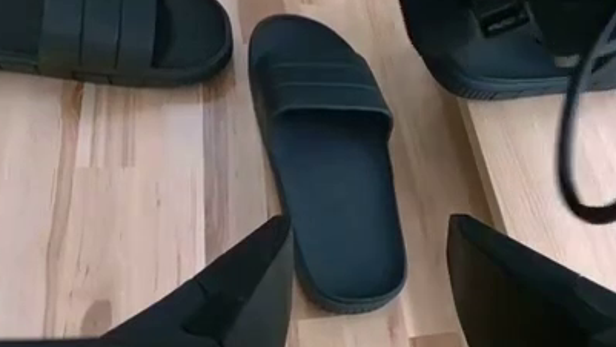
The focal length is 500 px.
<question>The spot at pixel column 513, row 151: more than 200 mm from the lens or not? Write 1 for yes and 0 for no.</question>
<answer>1</answer>
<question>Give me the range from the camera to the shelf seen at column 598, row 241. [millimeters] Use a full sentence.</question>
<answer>Measured from the camera, the shelf seen at column 598, row 241 is 341 mm away.</answer>
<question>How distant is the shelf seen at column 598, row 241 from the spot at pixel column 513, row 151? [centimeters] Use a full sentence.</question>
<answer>The straight-line distance between the spot at pixel column 513, row 151 and the shelf seen at column 598, row 241 is 8.5 cm.</answer>
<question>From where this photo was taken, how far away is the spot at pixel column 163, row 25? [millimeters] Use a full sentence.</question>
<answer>The spot at pixel column 163, row 25 lies at roughly 385 mm from the camera.</answer>
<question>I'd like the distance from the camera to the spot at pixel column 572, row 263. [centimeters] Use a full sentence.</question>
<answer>The camera is separated from the spot at pixel column 572, row 263 by 33.1 cm.</answer>
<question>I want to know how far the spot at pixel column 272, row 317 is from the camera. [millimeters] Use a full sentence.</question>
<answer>The estimated depth of the spot at pixel column 272, row 317 from the camera is 82 mm.</answer>
